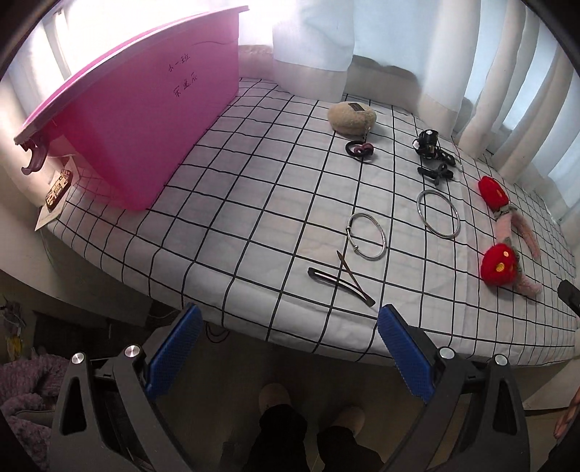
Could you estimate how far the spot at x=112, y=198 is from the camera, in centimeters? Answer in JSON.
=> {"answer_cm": 21.4}
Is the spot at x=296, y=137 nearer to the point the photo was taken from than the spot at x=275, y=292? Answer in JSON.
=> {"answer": false}
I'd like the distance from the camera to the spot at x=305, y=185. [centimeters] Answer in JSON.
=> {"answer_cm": 25.8}
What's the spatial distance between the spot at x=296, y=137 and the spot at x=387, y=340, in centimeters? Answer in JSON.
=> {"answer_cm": 28.6}
